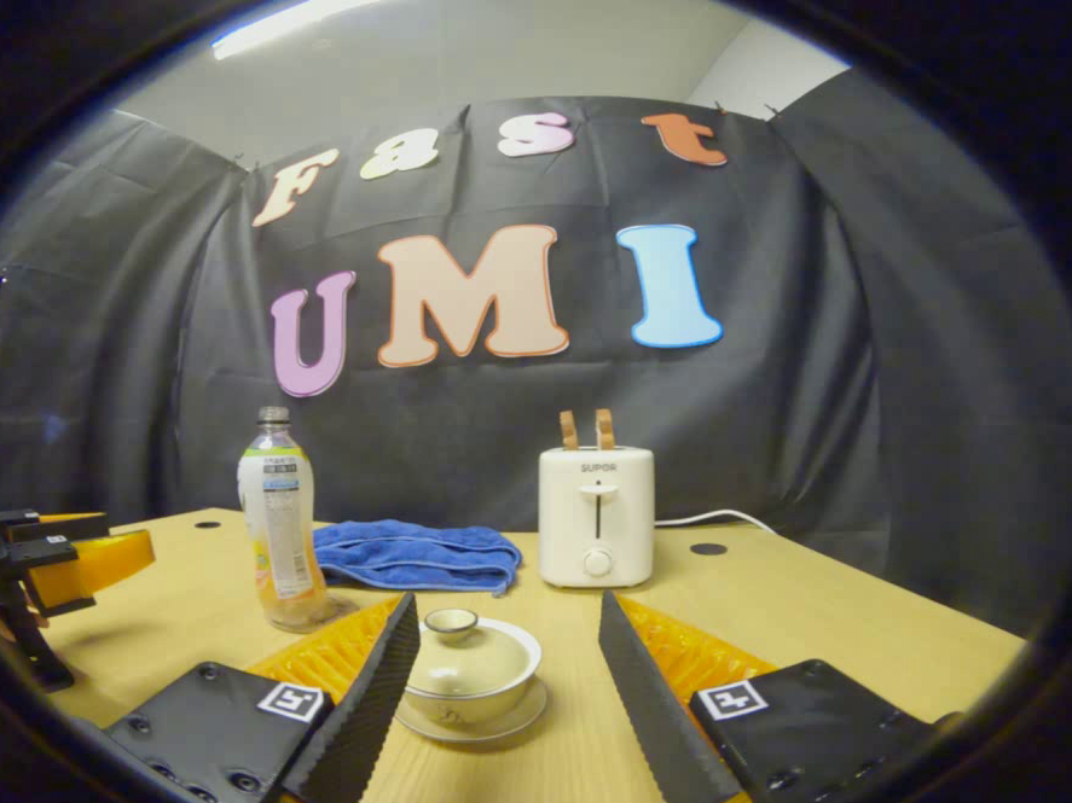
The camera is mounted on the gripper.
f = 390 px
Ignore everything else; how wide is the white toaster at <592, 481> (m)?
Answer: ~0.129 m
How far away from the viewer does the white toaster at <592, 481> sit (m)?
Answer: ~0.407 m
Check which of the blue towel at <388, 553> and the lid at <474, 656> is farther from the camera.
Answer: the blue towel
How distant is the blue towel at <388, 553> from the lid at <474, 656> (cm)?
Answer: ~31.6 cm
